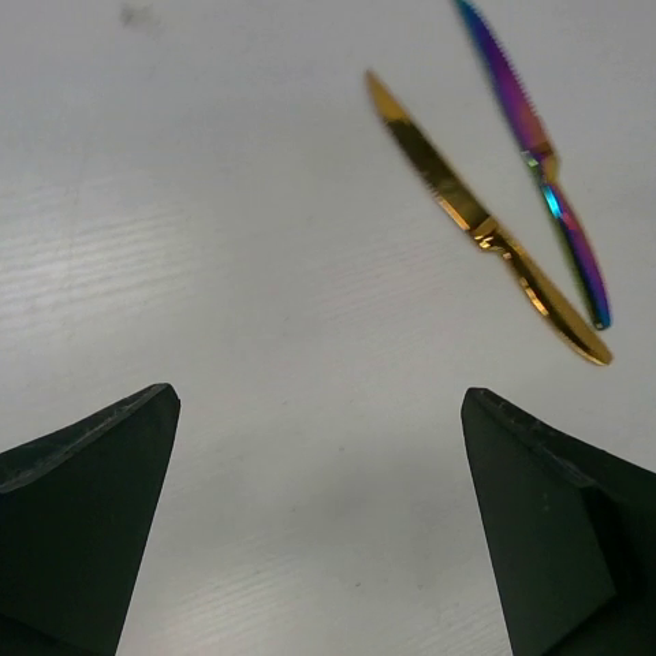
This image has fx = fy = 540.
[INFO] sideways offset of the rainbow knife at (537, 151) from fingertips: 12 cm right
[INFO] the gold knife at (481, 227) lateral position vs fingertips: 9 cm right
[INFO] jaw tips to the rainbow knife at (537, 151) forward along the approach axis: 20 cm
